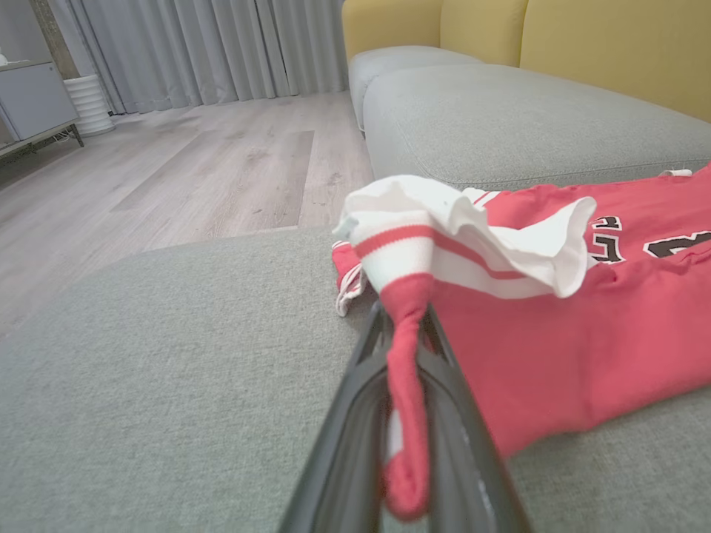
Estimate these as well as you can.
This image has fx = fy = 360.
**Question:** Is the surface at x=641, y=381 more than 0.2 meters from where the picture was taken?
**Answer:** no

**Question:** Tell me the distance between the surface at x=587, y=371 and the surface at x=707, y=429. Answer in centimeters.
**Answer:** 4.6 centimeters

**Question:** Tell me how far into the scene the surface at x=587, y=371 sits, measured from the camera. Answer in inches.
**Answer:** 5.4 inches

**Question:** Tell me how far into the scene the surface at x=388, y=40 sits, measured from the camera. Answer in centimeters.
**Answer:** 235.3 centimeters

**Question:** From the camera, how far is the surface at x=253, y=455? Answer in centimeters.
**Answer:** 14.3 centimeters

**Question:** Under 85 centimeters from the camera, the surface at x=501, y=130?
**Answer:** yes

